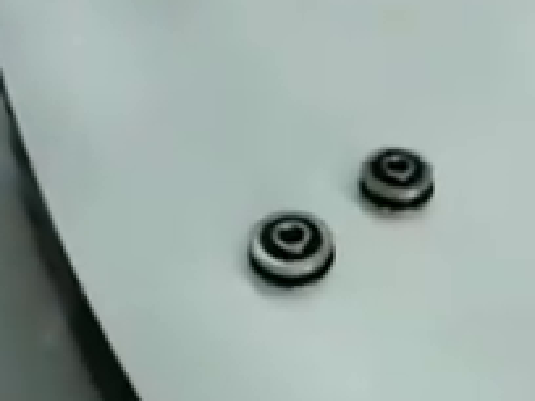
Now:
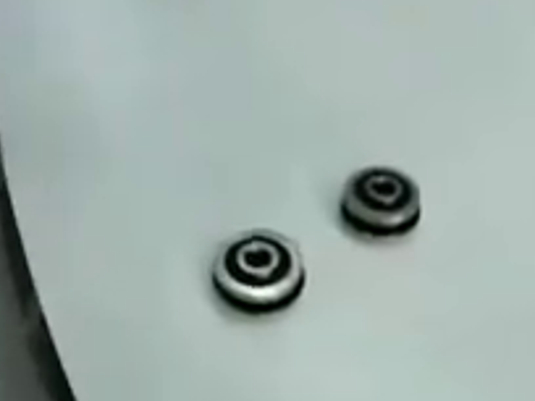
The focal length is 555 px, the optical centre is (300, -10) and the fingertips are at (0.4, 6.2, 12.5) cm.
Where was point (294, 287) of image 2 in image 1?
[325, 262]
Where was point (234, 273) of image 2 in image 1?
[270, 250]
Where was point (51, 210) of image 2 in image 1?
[85, 208]
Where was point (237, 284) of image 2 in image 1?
[272, 259]
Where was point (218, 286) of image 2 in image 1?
[254, 263]
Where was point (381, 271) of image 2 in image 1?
[401, 245]
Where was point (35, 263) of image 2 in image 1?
[76, 258]
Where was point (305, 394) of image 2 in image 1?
[343, 358]
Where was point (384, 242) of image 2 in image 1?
[402, 217]
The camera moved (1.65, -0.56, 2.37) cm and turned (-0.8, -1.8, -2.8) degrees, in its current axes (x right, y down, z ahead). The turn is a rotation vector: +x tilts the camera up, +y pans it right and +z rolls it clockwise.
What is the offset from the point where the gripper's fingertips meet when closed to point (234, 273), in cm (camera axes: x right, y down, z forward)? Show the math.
In image 1: (270, 250)
Lens distortion: too large to triangulate
Estimated depth ≈ 22.5 cm
Right of the camera ≈ -2.9 cm
Down from the camera ≈ 12.7 cm
Offset = (right, down, depth) - fingertips = (-2.9, 12.7, 22.5) - (0.4, 6.2, 12.5) = (-3.3, 6.5, 10.0) cm
Between the fingers? no
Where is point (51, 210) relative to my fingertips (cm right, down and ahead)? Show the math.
In image 1: (85, 208)
Lens distortion: too large to triangulate
Estimated depth ≈ 26.7 cm
Right of the camera ≈ -13.7 cm
Down from the camera ≈ 12.2 cm
Offset = (right, down, depth) - fingertips = (-13.7, 12.2, 26.7) - (0.4, 6.2, 12.5) = (-14.1, 6.0, 14.2) cm
Between the fingers? no
